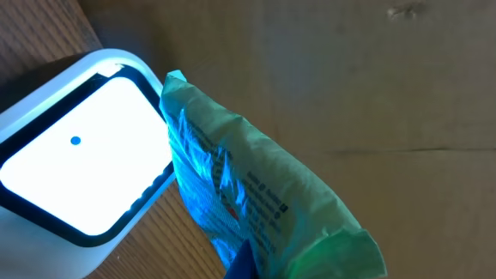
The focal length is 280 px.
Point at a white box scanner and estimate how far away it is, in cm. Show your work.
Position in the image: (87, 166)
Endpoints: (87, 55), (87, 274)
Size in pixels = 274 − 55 = 219 px
True size ≈ 11.4 cm
Depth = focal length × true size / size in pixels = 280 × 11.4 / 219 = 14.6 cm
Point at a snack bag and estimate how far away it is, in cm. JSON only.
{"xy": [256, 197], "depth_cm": 8.3}
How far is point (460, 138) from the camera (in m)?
0.207
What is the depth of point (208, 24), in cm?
21.4
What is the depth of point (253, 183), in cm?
8.5
